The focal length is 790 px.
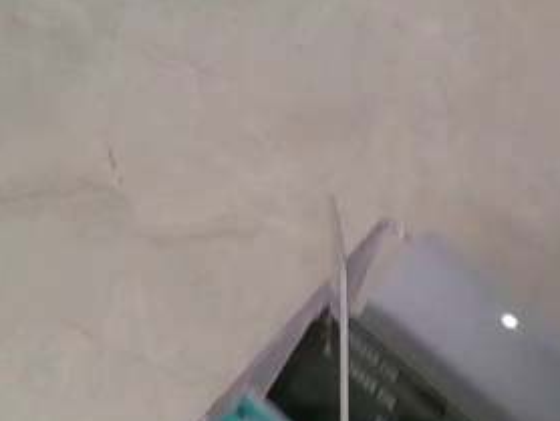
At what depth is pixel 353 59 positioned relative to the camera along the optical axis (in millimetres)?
354

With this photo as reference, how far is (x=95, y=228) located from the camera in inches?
12.62

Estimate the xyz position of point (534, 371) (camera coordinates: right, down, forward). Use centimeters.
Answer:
(7.1, 4.5, 21.3)

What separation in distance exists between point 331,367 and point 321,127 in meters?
0.136

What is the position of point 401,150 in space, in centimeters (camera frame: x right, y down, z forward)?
(5.1, -2.5, 32.9)

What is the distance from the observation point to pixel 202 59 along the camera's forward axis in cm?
35.8

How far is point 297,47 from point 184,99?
0.055 metres

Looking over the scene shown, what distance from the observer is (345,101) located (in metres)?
0.343

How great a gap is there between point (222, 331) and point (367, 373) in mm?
85

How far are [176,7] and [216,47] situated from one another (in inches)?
1.19

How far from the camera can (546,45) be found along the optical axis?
351 mm

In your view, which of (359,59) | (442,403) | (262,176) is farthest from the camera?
(359,59)

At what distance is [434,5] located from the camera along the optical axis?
36.6 cm

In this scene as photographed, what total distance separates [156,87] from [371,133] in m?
0.095

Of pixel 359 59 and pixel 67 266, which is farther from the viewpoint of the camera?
pixel 359 59

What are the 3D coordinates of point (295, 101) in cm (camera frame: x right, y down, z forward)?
(0.7, -4.6, 34.5)

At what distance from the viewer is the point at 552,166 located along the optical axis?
0.321m

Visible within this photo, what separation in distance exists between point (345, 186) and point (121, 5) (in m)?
0.139

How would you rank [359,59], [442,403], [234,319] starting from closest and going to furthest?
1. [442,403]
2. [234,319]
3. [359,59]

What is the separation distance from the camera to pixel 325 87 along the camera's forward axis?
34.7 centimetres

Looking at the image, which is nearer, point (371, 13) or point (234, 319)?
point (234, 319)

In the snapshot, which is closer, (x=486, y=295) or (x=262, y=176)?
(x=486, y=295)

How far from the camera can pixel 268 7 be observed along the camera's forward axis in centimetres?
37.1
